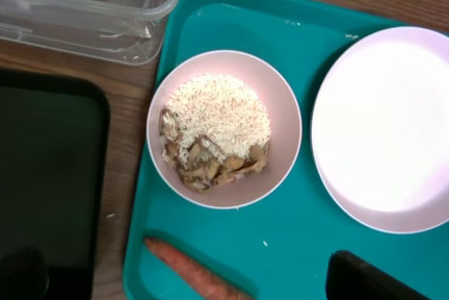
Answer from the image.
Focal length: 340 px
Gust hitting the plate at pixel (405, 117) on its centre-facing side: would it move left or right in the photo? right
Is it true that the plate at pixel (405, 117) is anywhere but the right half of the image? no
